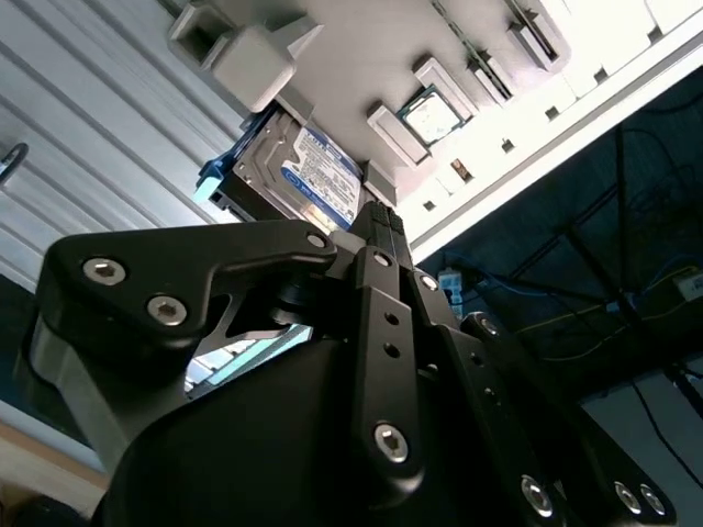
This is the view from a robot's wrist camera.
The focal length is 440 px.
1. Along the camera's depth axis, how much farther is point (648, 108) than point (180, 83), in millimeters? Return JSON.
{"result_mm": 748}
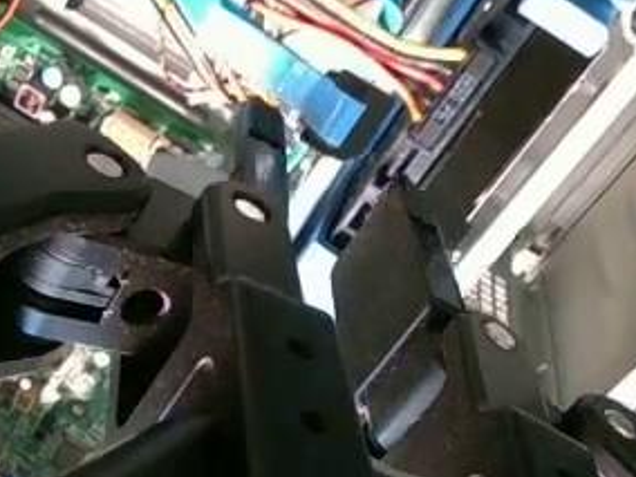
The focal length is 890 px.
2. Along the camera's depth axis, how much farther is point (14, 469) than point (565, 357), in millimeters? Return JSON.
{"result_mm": 153}
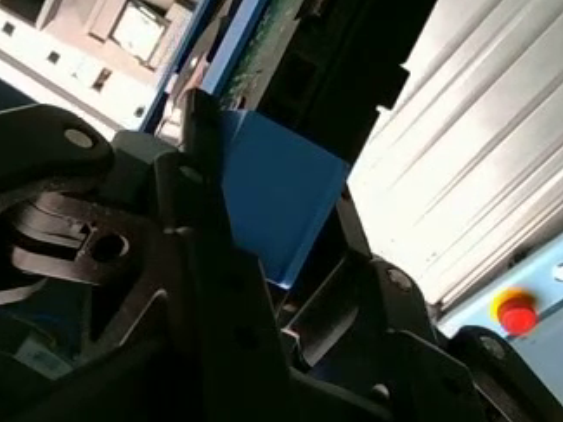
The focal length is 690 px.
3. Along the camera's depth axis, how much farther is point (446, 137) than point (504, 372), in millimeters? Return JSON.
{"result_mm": 433}
